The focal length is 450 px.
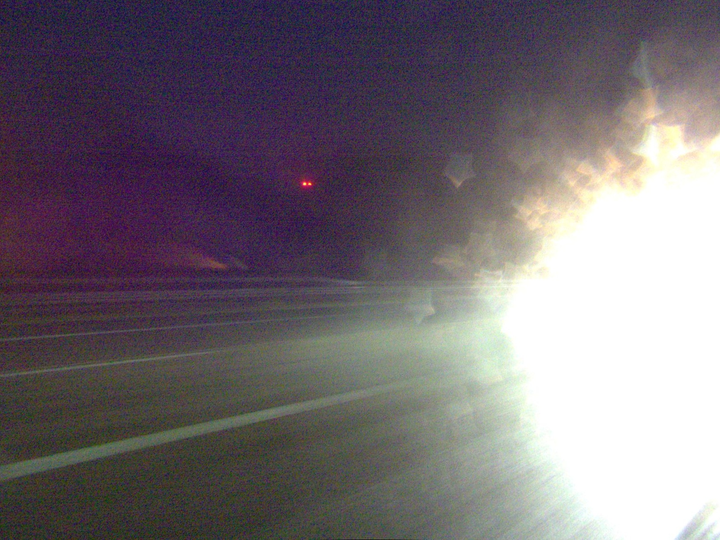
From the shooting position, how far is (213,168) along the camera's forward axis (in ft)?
77.1

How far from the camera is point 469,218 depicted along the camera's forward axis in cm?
3362

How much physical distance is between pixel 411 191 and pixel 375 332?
26.0 metres

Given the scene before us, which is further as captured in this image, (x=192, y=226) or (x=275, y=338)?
(x=192, y=226)

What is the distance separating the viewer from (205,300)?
15806 mm

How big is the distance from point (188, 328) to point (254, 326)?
1545 millimetres

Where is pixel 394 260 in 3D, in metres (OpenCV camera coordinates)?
(2.38, -0.60, 30.43)

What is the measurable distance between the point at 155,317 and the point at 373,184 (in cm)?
2086

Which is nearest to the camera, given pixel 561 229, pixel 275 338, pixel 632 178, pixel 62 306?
pixel 275 338

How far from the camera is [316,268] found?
2400 cm

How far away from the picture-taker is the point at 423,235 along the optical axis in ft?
102

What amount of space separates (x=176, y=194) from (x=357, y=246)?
1298 cm

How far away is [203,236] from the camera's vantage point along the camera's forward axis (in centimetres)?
2581

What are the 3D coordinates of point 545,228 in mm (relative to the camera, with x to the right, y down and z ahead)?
(17526, -3783, 41767)

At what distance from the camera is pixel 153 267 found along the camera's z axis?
71.1ft

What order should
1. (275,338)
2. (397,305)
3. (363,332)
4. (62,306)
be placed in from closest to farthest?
(275,338)
(363,332)
(62,306)
(397,305)

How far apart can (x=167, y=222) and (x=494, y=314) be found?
15.9 meters

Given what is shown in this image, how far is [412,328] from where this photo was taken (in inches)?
441

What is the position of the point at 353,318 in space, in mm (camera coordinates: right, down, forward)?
(-208, 1399, 13400)

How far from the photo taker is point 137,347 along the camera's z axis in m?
8.30

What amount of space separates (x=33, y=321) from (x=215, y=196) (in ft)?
40.8

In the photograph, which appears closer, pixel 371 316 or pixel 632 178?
pixel 371 316
